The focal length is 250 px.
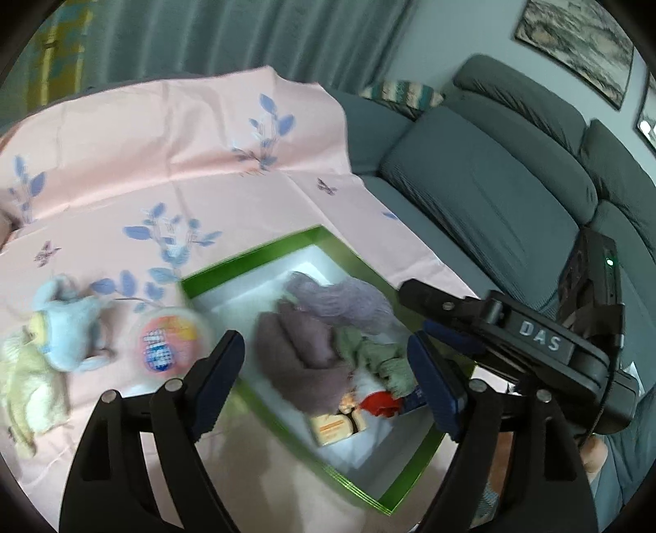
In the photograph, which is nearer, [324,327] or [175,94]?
[324,327]

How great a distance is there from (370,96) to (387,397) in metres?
1.006

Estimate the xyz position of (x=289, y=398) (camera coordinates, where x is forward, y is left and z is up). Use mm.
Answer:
(200, 35, -116)

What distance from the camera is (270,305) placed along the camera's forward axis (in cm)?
29.9

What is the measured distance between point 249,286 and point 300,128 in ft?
1.392

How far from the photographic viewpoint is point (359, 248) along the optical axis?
445 millimetres

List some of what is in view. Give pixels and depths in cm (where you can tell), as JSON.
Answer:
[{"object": "pale blue plush toy", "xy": [70, 324]}, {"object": "cream cloth", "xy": [29, 381]}, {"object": "green cloth", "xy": [386, 361], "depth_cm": 20.8}, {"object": "small orange carton", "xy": [336, 427], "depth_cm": 19.6}, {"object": "pink lid", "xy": [168, 340], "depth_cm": 13.4}, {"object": "green box", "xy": [246, 263], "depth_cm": 26.1}]

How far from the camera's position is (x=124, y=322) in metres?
0.212

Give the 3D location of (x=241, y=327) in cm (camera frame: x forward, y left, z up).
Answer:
(26.5, 9.8, -6.6)

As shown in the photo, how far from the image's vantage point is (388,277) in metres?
0.419

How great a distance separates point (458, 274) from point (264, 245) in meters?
0.467

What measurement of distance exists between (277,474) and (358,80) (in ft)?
4.748

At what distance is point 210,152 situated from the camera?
17.45 inches

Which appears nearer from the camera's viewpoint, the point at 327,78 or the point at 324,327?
the point at 324,327

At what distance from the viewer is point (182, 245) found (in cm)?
31.1

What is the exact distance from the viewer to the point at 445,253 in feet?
1.915

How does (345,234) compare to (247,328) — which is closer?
(247,328)

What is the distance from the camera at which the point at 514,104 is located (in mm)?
552
